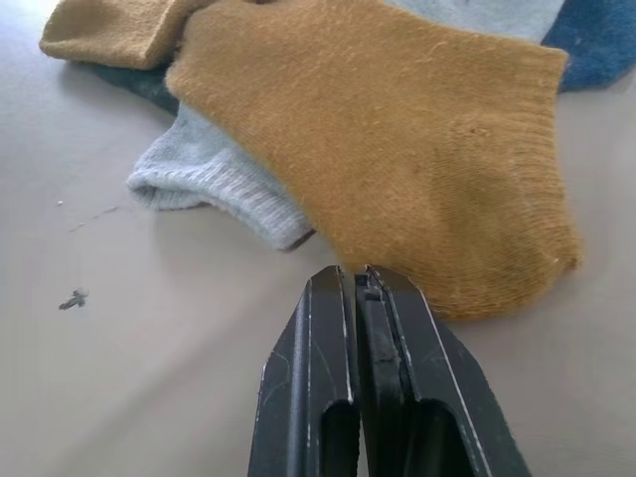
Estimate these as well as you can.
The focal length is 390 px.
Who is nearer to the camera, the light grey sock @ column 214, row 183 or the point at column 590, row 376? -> point at column 590, row 376
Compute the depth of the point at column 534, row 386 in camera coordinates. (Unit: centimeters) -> 8.6
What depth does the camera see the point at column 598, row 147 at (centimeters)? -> 12.4
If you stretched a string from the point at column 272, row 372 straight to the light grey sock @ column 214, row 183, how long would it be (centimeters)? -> 7.7
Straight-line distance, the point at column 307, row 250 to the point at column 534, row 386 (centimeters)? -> 6.7
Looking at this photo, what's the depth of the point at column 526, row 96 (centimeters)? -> 11.3
